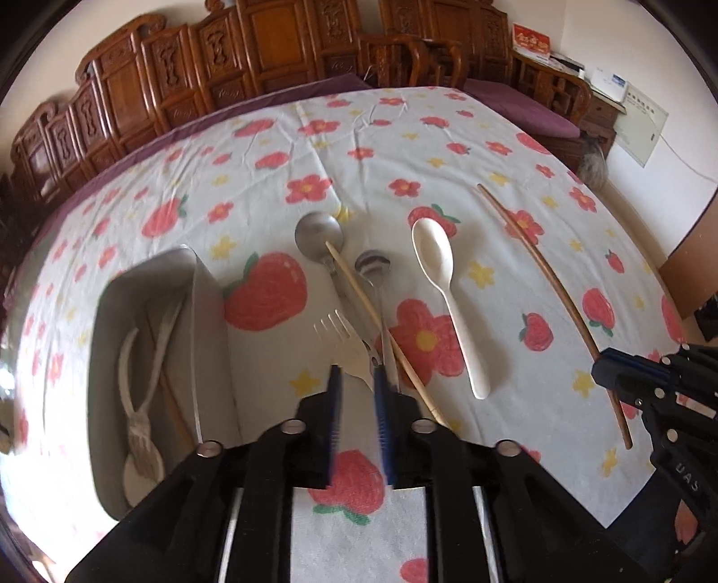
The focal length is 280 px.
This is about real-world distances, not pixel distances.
From point (428, 187) to point (350, 438) it is 10.5 inches.
Of point (428, 187) and point (153, 395), the one sitting further away is point (428, 187).
The actual distance between point (244, 291) and point (497, 321) is close to 8.5 inches.
